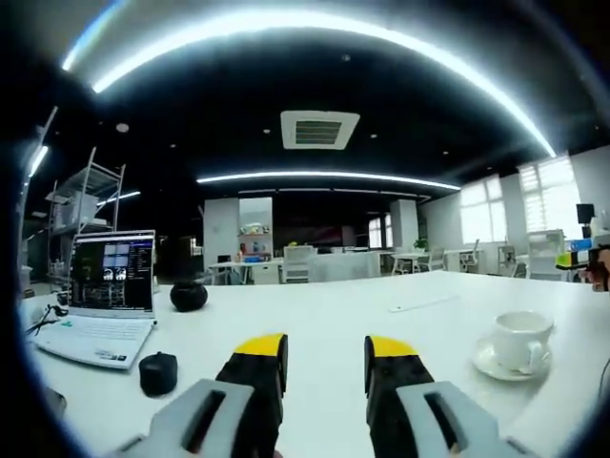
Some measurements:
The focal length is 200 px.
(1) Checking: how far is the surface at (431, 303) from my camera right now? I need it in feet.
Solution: 1.8
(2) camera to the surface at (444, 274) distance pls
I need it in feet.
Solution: 3.4
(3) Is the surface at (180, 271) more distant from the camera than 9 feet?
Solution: Yes
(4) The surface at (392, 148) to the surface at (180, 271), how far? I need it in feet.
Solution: 18.5
